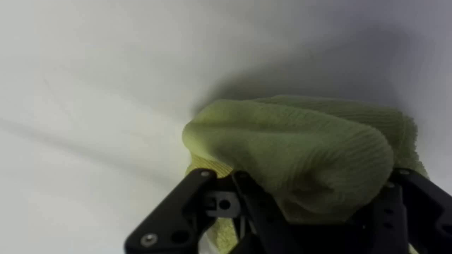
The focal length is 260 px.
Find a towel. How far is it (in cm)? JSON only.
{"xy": [319, 147], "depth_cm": 10.7}
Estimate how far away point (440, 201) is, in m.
0.101
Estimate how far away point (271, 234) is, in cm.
8.2
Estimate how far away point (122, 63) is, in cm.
18.1
